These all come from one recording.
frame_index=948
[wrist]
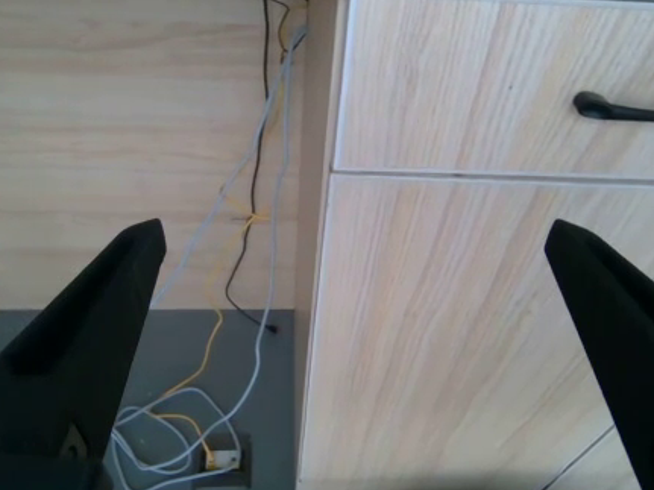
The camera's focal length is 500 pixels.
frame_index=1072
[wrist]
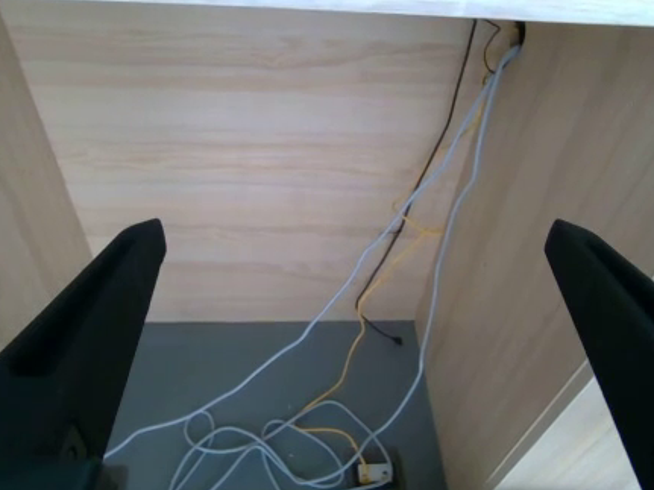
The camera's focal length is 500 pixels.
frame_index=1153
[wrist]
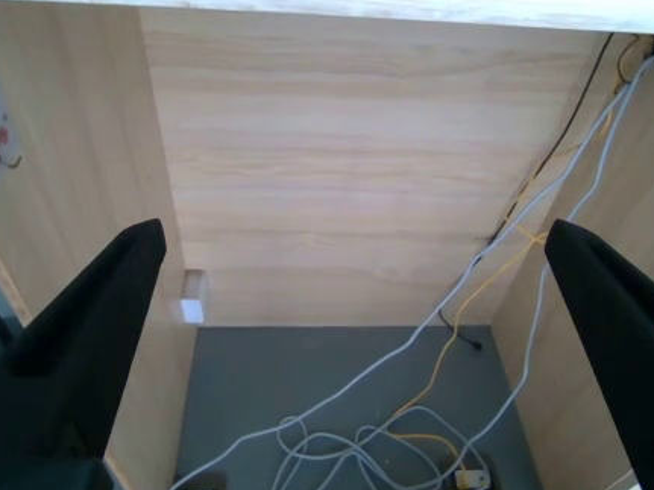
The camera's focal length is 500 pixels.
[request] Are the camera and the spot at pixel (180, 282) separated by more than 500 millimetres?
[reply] Yes.
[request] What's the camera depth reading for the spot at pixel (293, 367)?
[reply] 1140 millimetres.
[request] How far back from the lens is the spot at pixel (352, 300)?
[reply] 1156 millimetres.
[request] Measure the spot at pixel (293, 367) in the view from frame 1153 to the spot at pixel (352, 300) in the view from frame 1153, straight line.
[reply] 197 millimetres.
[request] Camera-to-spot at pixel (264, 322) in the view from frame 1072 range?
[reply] 1222 millimetres.
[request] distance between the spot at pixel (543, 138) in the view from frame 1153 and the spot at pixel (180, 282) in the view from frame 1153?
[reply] 702 millimetres.
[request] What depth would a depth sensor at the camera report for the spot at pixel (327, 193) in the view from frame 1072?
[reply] 967 millimetres.
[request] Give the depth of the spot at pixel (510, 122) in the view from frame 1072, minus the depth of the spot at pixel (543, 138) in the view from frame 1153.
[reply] -118 millimetres.
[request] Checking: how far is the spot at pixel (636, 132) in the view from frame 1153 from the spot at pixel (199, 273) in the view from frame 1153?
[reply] 792 millimetres.
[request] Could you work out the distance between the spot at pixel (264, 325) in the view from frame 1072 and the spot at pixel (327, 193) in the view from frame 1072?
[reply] 406 millimetres.
